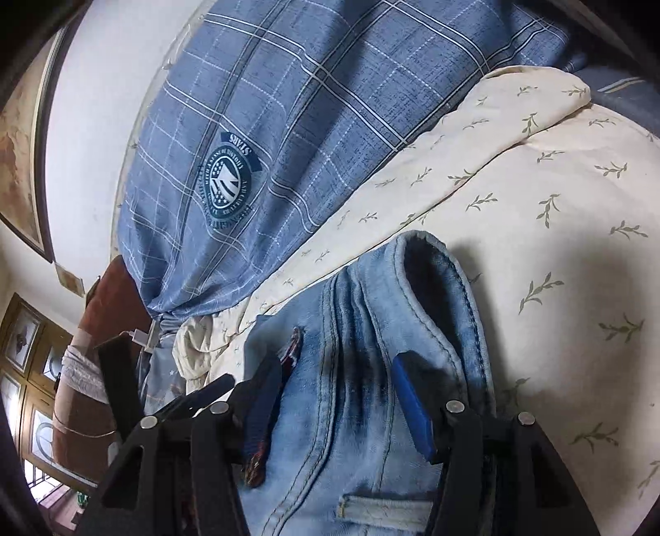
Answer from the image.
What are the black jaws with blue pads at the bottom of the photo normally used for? gripping and picking up objects
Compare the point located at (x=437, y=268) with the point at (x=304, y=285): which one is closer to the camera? the point located at (x=437, y=268)
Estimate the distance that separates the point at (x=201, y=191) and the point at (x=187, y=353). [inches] 13.1 in
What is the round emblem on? the blue plaid fabric
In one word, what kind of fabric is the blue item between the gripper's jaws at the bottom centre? denim
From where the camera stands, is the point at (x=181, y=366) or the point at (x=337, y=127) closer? the point at (x=337, y=127)
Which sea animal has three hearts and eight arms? an octopus
